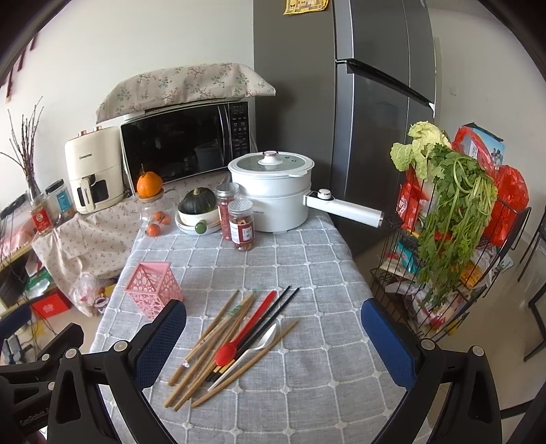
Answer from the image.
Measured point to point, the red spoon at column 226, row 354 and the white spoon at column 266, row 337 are 76 mm apart.
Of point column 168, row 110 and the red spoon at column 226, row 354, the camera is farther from point column 168, row 110.
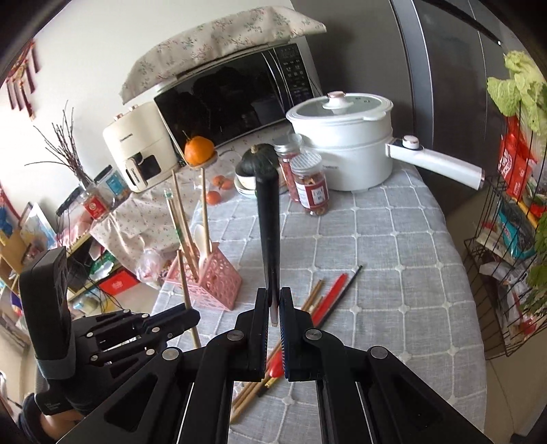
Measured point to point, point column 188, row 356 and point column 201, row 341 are 281 mm apart.
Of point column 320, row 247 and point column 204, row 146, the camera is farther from point column 204, row 146.
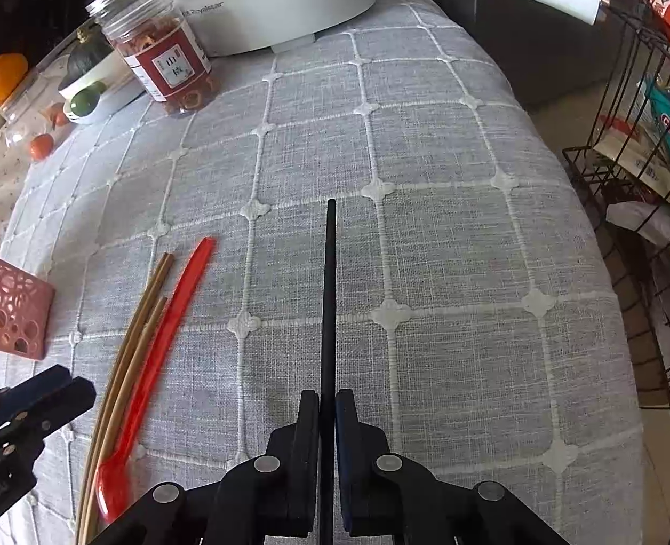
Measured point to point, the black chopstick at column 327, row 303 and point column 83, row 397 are 136 mm apart.
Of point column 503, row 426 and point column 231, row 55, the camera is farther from point column 231, row 55.
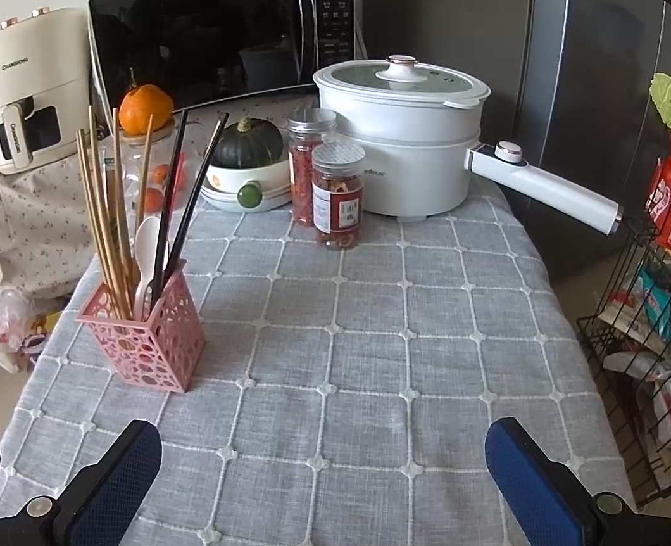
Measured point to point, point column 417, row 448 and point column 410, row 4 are 835 mm apart.
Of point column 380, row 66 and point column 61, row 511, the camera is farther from point column 380, row 66.
